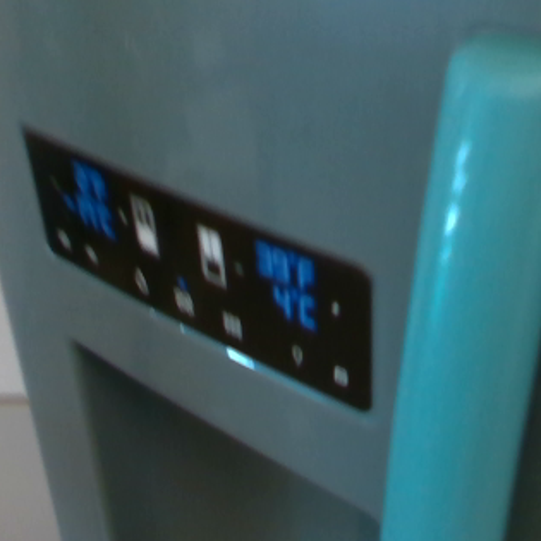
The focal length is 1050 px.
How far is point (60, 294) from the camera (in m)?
0.250
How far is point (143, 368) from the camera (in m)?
0.237
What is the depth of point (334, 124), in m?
0.165
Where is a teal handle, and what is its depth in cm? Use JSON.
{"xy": [519, 93], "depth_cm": 13.5}
